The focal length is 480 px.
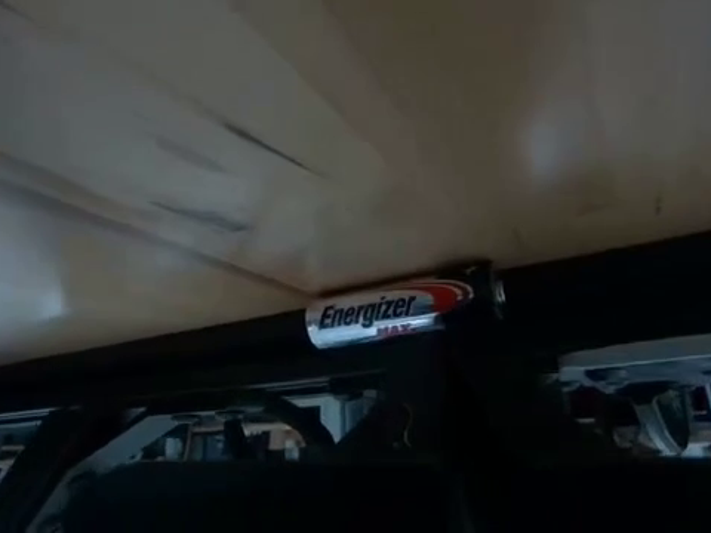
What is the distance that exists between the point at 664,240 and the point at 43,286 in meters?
0.141

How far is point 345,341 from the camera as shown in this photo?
0.121 m

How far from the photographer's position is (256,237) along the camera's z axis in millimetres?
93

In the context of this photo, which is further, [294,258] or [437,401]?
[294,258]

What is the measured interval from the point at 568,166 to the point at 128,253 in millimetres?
84

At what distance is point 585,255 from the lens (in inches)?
4.11

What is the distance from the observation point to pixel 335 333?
121 millimetres

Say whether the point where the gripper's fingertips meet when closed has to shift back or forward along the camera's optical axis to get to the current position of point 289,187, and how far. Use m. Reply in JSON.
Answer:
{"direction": "back", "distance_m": 0.032}

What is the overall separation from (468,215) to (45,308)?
117 mm

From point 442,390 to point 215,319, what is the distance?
0.093 metres

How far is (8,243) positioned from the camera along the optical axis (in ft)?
0.308

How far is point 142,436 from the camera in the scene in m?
0.183

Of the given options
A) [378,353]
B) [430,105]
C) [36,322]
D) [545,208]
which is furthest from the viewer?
[36,322]

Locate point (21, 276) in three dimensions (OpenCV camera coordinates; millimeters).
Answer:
(-73, 2, 111)

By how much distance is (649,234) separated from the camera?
94mm

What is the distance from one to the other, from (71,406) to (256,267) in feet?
0.431

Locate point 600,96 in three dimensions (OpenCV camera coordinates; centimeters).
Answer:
(3.0, -2.1, 5.6)

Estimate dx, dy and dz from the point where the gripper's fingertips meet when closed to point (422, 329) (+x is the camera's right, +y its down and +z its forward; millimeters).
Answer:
(-4, -5, 5)

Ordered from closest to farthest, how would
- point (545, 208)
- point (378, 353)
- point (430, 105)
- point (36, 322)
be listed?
point (430, 105), point (545, 208), point (378, 353), point (36, 322)

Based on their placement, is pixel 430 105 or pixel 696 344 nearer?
pixel 430 105

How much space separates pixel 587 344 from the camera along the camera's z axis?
0.101 metres

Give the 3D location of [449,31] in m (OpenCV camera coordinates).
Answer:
(0.009, -0.023, 0.047)

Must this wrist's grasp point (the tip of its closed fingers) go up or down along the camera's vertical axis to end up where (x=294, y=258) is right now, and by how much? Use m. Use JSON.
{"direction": "up", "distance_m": 0.021}

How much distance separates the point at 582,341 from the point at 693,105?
0.190 feet

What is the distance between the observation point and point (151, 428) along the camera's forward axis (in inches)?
7.12

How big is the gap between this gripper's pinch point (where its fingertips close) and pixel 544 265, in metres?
0.031

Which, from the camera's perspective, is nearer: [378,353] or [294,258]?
[294,258]
